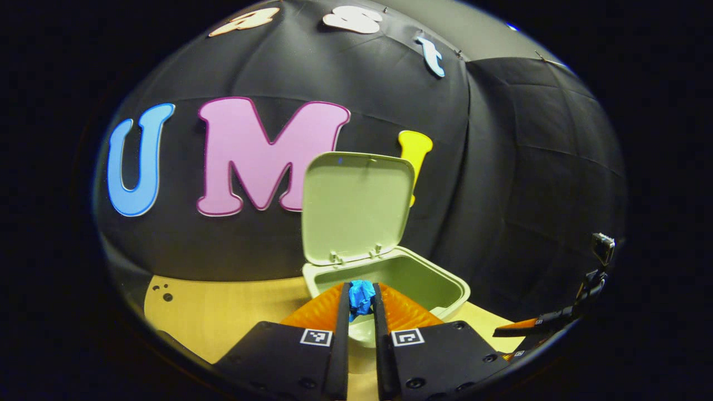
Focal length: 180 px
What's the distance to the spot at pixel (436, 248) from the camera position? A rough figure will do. about 31 inches
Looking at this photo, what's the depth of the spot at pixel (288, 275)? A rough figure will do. about 20 inches
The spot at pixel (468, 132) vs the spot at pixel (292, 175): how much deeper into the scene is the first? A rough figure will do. about 8 inches
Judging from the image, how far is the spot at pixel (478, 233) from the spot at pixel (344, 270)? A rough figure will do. about 25 inches
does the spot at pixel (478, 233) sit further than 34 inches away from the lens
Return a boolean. false
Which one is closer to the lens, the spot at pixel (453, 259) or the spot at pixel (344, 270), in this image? the spot at pixel (344, 270)
